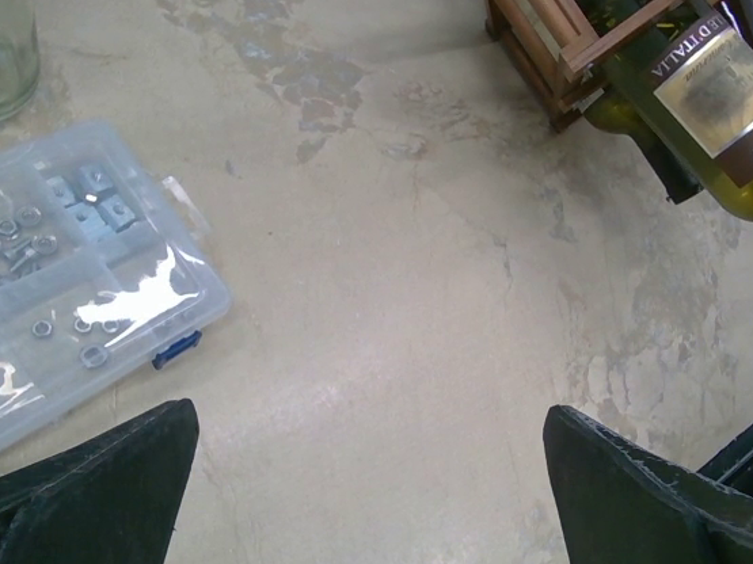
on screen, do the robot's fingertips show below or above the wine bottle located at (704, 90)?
In the camera image, the robot's fingertips are below the wine bottle located at (704, 90).
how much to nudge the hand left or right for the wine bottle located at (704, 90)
I'd say 0.204 m to the right.
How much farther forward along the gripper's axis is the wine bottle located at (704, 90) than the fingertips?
Close to 0.277 m.
